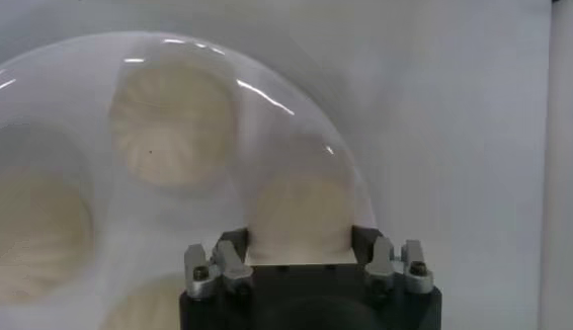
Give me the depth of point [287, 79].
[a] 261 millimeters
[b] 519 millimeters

a

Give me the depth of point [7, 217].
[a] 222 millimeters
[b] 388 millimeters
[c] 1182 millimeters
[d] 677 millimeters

a

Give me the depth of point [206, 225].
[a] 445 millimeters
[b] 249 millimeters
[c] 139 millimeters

b

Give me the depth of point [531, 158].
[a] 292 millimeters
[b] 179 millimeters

a

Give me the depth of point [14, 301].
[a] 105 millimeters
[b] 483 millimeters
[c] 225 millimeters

c

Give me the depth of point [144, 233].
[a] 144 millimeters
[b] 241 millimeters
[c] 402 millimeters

b

